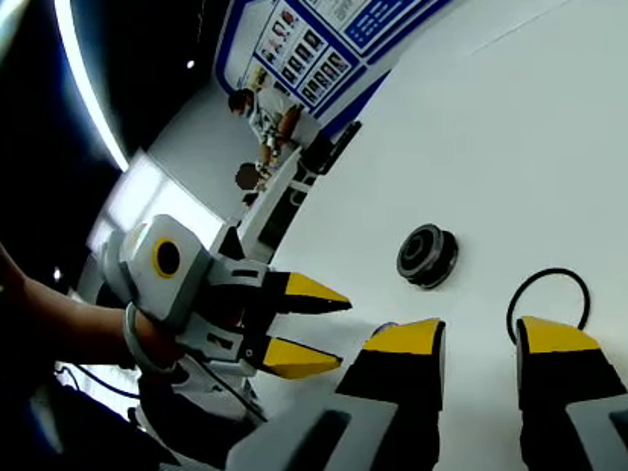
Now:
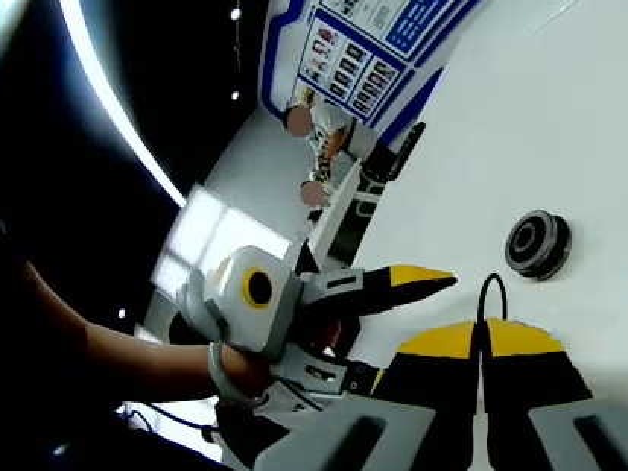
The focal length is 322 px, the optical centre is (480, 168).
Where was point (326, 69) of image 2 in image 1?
[282, 52]
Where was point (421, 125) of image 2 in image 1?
[357, 125]
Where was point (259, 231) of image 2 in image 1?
[195, 207]
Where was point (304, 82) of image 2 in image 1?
[259, 62]
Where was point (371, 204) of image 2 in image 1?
[303, 194]
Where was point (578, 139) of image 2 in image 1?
[483, 161]
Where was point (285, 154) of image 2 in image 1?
[229, 132]
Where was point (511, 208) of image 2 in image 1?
[414, 218]
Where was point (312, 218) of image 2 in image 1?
[247, 200]
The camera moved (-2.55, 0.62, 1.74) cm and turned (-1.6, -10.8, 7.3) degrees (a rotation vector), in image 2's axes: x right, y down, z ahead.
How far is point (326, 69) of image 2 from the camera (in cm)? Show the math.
In image 1: (282, 52)
Lens distortion: too large to triangulate
Depth by eye ≈ 314.2 cm
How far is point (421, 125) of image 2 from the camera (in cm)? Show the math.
In image 1: (357, 125)
Lens distortion: too large to triangulate
Depth by eye ≈ 73.7 cm
